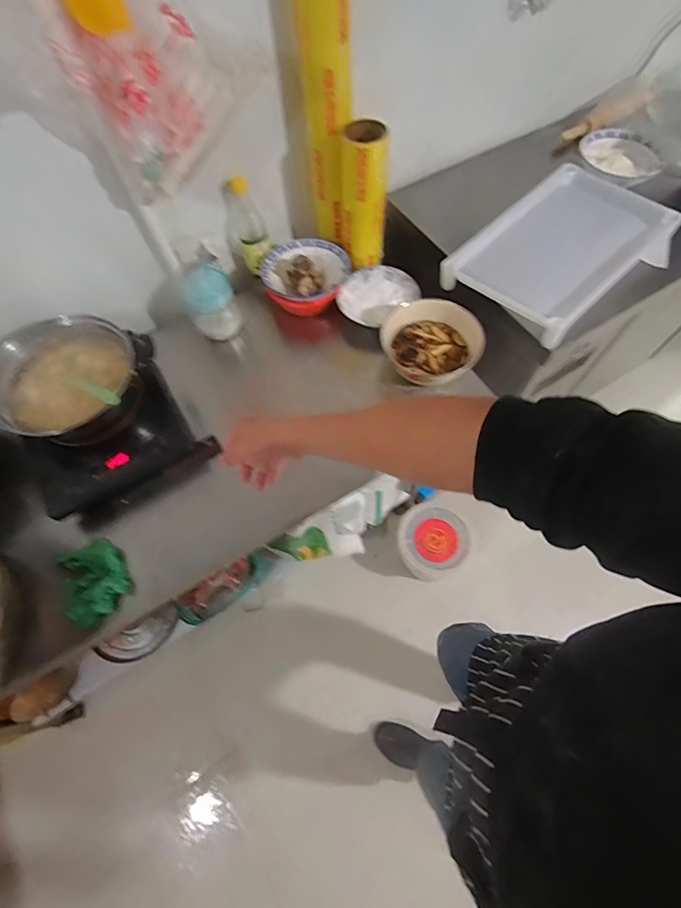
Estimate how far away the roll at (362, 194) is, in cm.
88.8
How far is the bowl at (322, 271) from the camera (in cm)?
94.6
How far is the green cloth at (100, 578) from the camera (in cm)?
72.1
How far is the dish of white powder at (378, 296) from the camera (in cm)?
95.5
